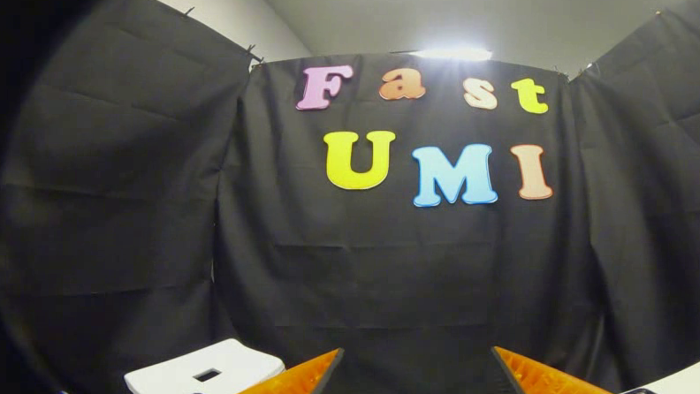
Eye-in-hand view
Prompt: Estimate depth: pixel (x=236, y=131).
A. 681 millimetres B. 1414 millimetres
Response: B

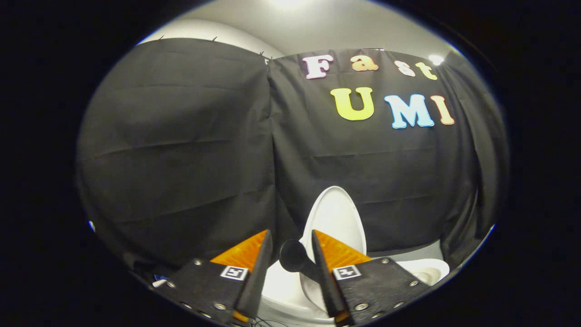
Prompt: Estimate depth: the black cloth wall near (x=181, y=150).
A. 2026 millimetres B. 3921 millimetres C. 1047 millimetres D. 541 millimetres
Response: D

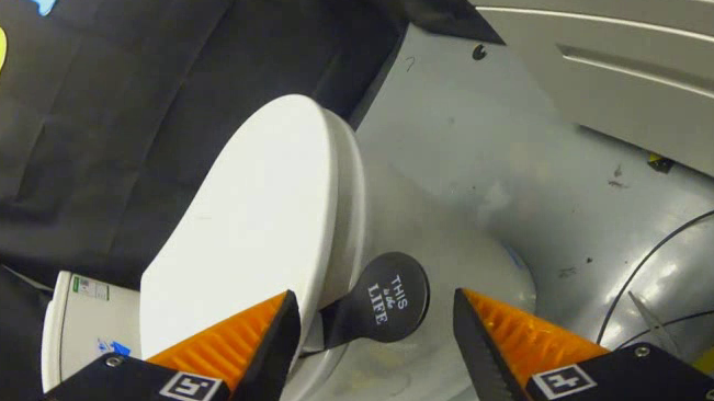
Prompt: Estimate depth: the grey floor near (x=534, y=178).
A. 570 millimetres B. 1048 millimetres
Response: A

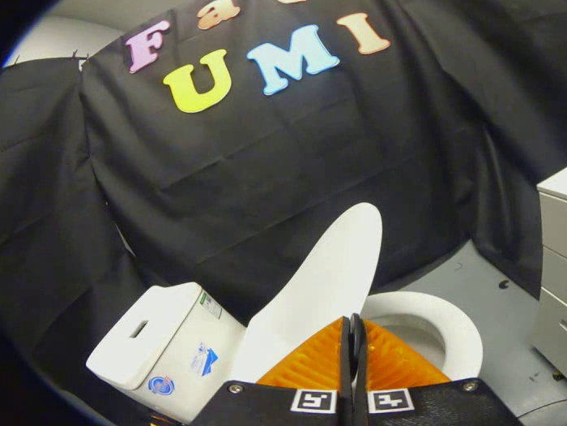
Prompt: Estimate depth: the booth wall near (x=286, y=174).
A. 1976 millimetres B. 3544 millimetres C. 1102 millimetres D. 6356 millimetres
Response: C

